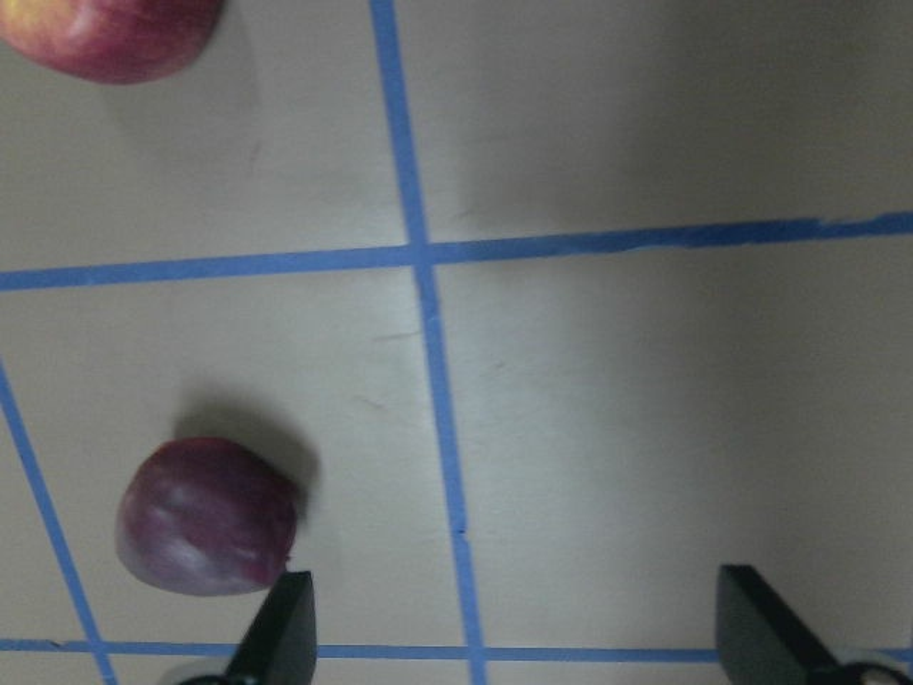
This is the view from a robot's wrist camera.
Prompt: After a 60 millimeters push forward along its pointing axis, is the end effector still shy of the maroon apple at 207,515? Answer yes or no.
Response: Yes

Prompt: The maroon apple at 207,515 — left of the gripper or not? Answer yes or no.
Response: Yes

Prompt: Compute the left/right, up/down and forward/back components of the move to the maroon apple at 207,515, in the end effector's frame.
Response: Left: 130 millimeters, down: 38 millimeters, forward: 141 millimeters

